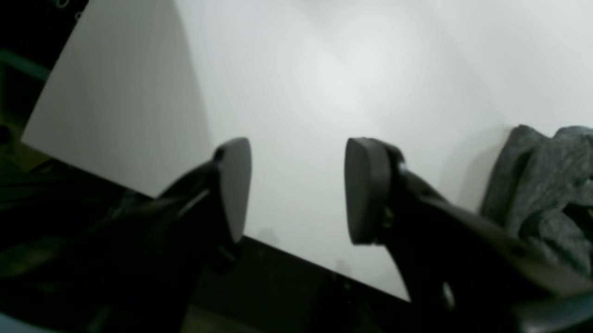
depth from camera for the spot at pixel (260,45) 20.8 cm.
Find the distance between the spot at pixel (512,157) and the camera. 21.5 cm.
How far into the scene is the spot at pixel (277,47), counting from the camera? 20.9 cm.
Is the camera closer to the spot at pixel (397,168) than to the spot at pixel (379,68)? Yes.
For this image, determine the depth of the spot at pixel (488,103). 22.1 cm.
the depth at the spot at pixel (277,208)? 20.3 cm.
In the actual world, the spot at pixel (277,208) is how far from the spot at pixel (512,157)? 20.5 cm.
